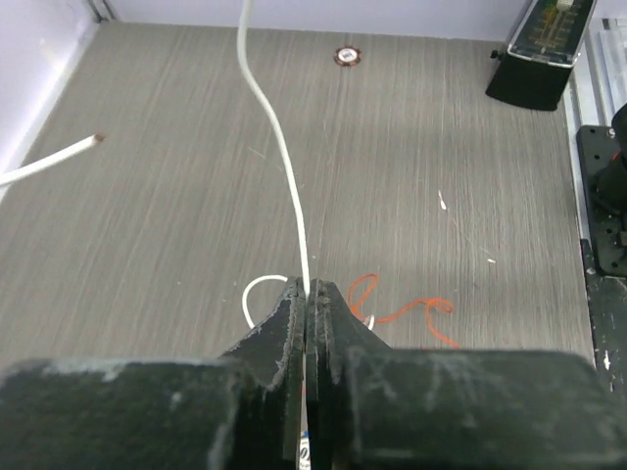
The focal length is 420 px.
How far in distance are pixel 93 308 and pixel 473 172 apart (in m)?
0.469

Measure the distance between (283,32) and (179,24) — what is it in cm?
17.3

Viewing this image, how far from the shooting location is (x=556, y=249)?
461 millimetres

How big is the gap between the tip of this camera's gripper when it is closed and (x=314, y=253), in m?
0.331

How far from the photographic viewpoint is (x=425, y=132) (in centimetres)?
54.7

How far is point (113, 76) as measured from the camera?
63.8cm

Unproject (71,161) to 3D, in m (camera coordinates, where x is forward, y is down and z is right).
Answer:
(0.569, -0.099, -0.324)

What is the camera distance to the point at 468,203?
1.623ft

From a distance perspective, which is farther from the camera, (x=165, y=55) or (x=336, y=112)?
(x=165, y=55)

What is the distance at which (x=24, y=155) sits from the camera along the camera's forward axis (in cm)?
58.1

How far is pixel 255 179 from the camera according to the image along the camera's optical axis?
20.96 inches

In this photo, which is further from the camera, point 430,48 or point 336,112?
point 430,48

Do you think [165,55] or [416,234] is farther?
[165,55]

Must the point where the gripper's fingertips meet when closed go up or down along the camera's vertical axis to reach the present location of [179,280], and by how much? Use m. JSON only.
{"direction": "down", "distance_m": 0.033}

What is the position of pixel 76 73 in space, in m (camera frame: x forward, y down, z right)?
(0.647, -0.246, -0.360)

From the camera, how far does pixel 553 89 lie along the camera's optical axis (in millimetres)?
521

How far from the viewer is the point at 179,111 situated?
59.4 cm

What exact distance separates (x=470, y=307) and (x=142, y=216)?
0.394 meters

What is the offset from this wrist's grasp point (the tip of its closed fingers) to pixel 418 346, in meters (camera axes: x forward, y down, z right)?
(0.276, 0.094, 0.107)

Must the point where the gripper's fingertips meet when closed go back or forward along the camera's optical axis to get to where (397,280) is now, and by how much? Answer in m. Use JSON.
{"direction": "forward", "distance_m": 0.310}

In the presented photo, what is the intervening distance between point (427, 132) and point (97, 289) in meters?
0.443

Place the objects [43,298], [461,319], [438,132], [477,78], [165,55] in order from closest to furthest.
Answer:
1. [461,319]
2. [43,298]
3. [438,132]
4. [477,78]
5. [165,55]

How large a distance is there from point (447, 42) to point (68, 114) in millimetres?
561

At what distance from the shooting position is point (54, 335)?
1.510ft

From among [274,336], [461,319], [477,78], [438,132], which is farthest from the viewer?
[477,78]

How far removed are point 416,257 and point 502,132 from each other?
213mm

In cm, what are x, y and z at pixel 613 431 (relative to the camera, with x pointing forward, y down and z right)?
(3.0, 1.4, 2.2)
